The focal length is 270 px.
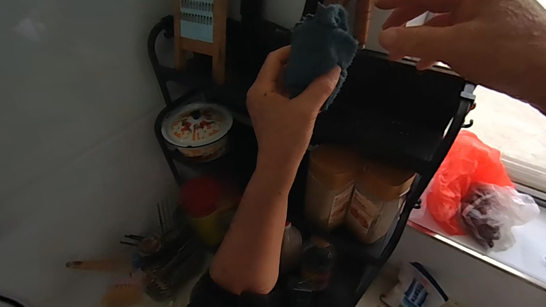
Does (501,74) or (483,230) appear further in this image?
(483,230)

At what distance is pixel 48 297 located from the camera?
20.70 inches

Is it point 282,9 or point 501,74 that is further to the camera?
point 282,9

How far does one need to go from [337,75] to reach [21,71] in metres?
0.706

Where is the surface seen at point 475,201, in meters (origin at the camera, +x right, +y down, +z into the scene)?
(0.423, 0.100, 0.562)

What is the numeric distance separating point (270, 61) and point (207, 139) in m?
0.320

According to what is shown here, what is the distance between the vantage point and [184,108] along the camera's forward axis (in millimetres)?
611

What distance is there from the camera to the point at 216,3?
0.412 meters

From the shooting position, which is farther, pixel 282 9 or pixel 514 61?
pixel 282 9

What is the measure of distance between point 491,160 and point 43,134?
0.936m

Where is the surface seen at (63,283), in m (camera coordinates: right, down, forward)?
(-0.424, 0.264, 0.546)

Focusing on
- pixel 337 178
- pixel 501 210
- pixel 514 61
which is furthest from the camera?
pixel 501 210

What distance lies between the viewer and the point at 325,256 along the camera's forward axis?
578 mm

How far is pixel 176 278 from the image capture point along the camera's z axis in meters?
0.677

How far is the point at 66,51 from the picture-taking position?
0.710 meters

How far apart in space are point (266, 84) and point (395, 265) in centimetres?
65.9

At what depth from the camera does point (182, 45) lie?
47.4cm

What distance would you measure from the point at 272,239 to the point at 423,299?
1.936ft

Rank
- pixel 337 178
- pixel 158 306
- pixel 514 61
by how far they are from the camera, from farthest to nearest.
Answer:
pixel 158 306, pixel 337 178, pixel 514 61

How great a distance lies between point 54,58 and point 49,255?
1.580 ft

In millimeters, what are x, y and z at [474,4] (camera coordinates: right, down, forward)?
(133, -98, 178)

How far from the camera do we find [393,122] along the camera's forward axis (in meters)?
0.411

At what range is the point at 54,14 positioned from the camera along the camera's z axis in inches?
29.19
